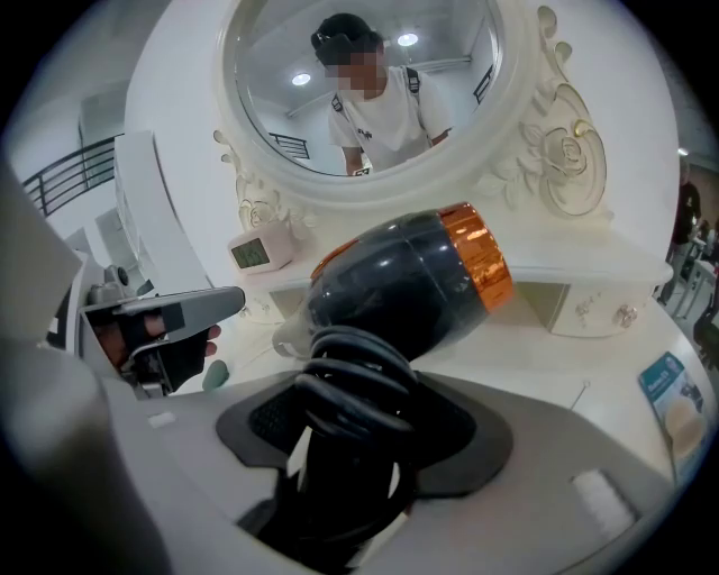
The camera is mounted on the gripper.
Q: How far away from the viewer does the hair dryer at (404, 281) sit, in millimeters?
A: 75 mm from the camera.
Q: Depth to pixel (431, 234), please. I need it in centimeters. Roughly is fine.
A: Close to 7 cm.
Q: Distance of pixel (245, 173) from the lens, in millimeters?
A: It's 263 mm away.
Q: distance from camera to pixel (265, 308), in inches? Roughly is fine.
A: Maybe 11 in.
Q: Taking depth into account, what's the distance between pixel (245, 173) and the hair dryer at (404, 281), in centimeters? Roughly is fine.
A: That's roughly 38 cm.
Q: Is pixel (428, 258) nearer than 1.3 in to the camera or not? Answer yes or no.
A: No
